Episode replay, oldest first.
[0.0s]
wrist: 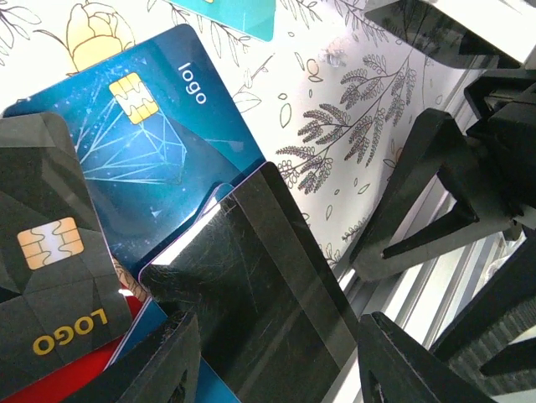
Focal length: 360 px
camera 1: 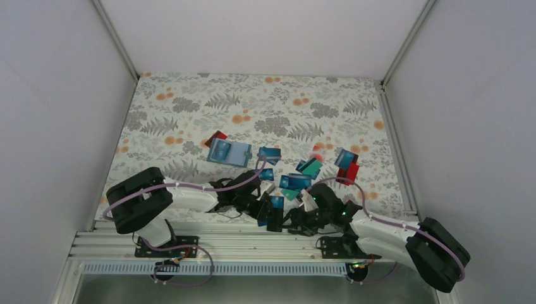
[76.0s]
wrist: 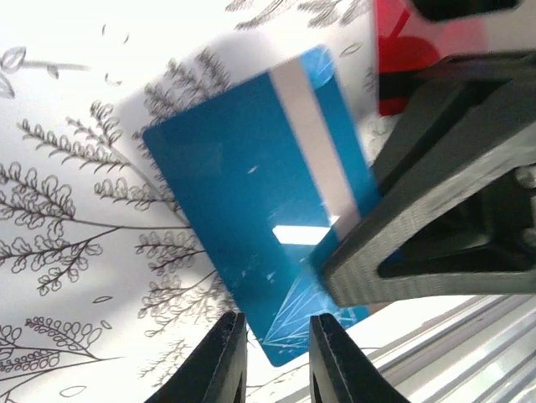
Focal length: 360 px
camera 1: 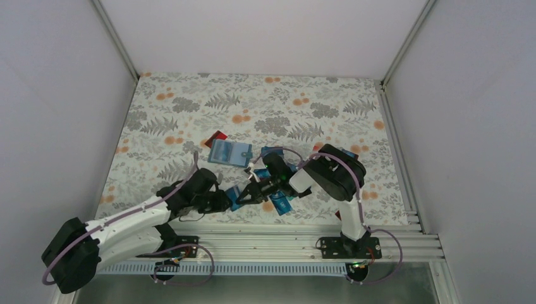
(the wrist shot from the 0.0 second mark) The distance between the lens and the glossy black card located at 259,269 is 117 millimeters.
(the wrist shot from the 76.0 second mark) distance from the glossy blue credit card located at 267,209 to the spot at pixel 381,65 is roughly 87 millimeters
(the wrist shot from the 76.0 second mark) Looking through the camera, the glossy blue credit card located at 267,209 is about 103 millimeters away.
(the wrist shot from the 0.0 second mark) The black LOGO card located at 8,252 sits 76 millimeters from the camera.
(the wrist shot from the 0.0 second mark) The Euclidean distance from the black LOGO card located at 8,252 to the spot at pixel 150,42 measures 60 millimeters.
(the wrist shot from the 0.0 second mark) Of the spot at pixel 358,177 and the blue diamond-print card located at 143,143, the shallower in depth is the blue diamond-print card located at 143,143.
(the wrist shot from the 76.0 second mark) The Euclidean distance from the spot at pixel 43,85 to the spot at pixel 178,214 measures 48 millimeters.
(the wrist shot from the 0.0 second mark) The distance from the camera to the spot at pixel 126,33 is 90 millimeters.
